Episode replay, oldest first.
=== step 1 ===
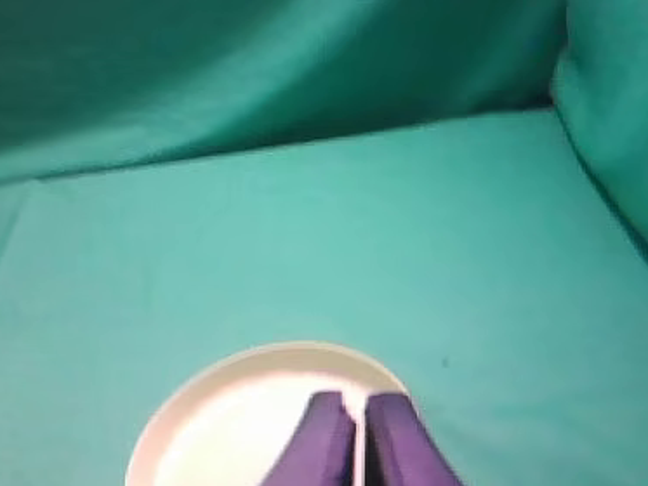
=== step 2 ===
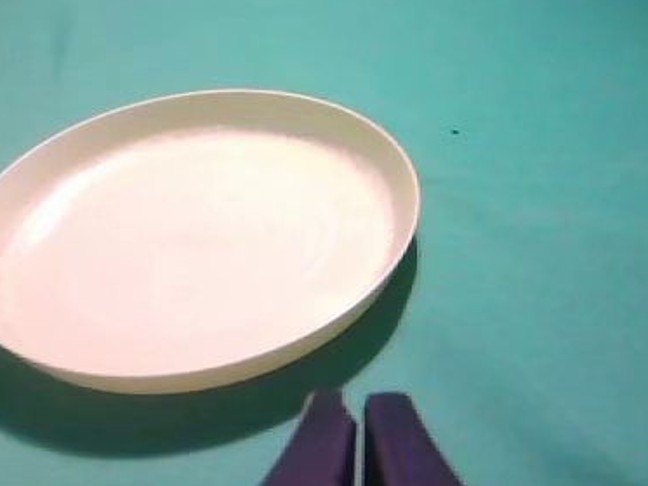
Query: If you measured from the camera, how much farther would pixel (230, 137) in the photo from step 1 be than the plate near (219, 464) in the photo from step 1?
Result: 10.6 inches
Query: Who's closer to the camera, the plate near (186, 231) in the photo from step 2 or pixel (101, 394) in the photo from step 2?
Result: pixel (101, 394) in the photo from step 2
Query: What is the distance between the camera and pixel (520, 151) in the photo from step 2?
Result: 14.8 inches
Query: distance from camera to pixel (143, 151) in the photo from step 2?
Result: 15.4 inches
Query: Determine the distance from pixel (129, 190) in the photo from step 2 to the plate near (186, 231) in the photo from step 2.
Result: 1.5 inches
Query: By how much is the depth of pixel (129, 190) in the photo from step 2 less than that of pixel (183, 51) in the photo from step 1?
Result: 14.7 inches
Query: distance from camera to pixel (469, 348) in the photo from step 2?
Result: 11.8 inches
